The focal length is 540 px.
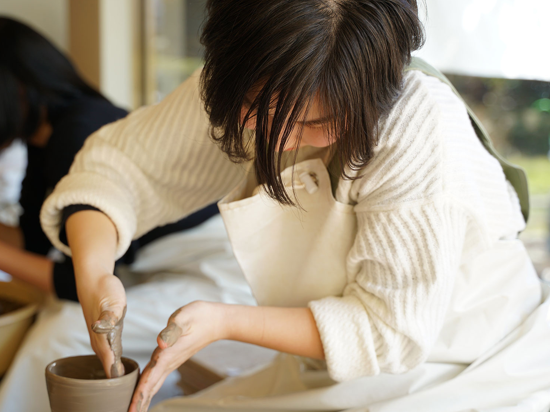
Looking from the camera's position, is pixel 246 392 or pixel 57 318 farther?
pixel 57 318

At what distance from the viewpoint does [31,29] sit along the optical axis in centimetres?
143

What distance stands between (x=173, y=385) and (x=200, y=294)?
0.27 m

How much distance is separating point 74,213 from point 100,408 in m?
0.33

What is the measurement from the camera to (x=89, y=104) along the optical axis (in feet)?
4.66

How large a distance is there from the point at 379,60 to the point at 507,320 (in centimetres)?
48

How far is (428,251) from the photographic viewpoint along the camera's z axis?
72 centimetres

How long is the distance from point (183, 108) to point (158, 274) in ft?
2.51

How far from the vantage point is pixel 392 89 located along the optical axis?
68 cm

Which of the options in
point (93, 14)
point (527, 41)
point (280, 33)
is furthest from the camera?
point (93, 14)

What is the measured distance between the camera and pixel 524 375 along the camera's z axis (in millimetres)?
832

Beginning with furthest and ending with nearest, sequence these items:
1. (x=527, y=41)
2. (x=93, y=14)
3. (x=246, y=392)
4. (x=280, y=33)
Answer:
(x=93, y=14) → (x=527, y=41) → (x=246, y=392) → (x=280, y=33)

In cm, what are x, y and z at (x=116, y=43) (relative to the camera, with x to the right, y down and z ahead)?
(-77, -79, 264)

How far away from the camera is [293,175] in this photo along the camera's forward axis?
75cm

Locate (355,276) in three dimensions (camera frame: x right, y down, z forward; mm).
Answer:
(122, 107, 831)

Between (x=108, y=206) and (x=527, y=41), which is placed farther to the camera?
(x=527, y=41)

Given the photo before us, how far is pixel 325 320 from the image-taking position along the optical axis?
0.77m

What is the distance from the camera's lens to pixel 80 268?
78 cm

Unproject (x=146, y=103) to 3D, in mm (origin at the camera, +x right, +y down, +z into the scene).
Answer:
(-655, -524, 2756)

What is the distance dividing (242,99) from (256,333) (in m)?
0.34

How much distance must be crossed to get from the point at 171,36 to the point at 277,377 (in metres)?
2.01

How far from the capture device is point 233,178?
1008mm

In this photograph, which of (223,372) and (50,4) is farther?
(50,4)
